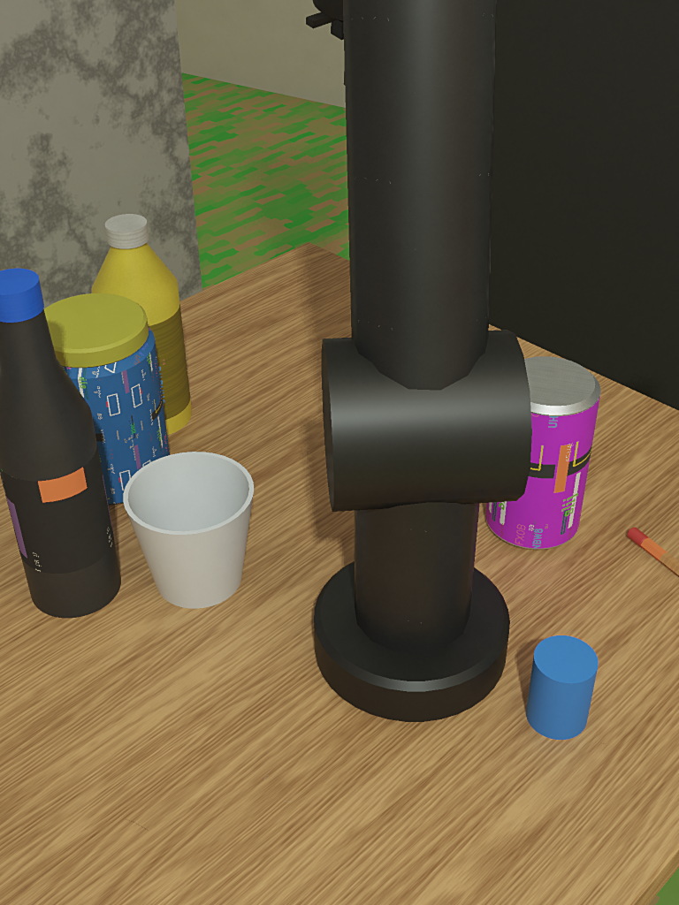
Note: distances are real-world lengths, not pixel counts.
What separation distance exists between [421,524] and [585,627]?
0.184m

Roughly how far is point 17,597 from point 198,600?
12.4 cm

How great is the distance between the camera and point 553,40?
3.869ft

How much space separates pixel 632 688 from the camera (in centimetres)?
66.9

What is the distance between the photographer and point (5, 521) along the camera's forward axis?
796 mm

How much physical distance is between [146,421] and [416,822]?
13.31 inches

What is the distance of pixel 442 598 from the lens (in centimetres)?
62.3

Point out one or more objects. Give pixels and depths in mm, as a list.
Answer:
- cup (190, 506): 750 mm
- can (553, 457): 712 mm

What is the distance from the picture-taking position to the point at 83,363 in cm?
73.2

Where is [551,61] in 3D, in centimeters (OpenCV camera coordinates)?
(22.9, -42.3, 119.3)

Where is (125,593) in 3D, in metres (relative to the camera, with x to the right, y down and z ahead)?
(-0.143, 0.094, 0.737)

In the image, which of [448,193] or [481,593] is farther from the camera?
[481,593]

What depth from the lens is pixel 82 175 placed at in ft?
3.783

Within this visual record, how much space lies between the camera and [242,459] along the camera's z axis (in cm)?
85.2

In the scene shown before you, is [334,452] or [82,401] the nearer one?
[334,452]

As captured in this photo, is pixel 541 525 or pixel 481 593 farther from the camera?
pixel 541 525

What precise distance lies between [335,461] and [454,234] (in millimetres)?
123

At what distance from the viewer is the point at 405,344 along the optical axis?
0.535m
